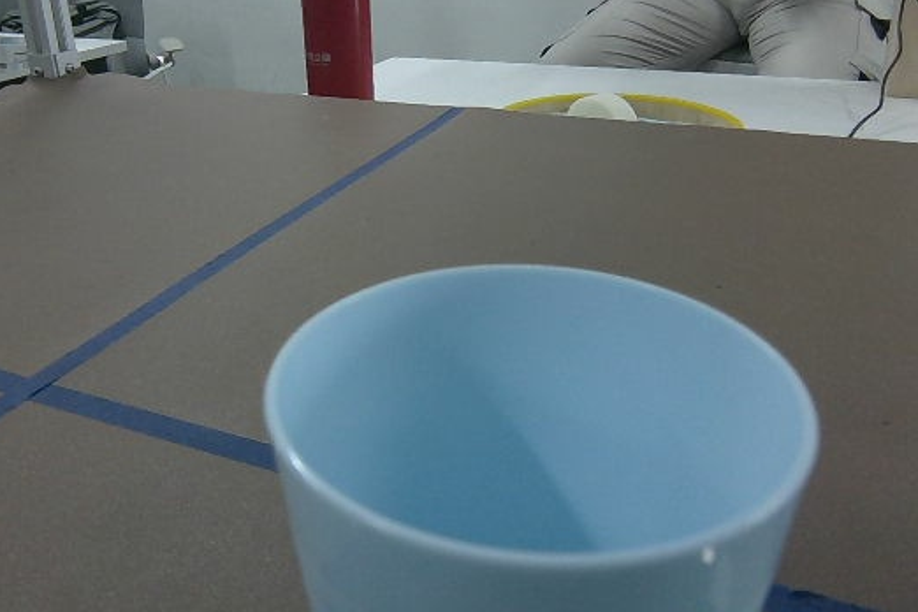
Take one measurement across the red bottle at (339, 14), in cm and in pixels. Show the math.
True size: about 6.3 cm
Endpoints: (301, 17), (369, 13)
Size in the image = sqrt((369 - 301)^2 + (17 - 13)^2) = 68 px
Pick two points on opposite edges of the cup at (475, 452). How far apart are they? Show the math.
True size: about 7.0 cm
Endpoints: (273, 452), (816, 452)
Size in the image = 816 - 273 = 543 px
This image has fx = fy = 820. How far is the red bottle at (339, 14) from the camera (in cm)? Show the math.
Depth = focal length * true size / size in the image = 820 * 6.3 / 68 = 76.0 cm
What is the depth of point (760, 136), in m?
0.521
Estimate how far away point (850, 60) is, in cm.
119.9
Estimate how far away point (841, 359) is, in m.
0.280
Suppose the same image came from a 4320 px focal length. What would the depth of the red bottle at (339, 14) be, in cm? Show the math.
Depth = focal length * true size / size in the image = 4320 * 6.3 / 68 = 400.2 cm
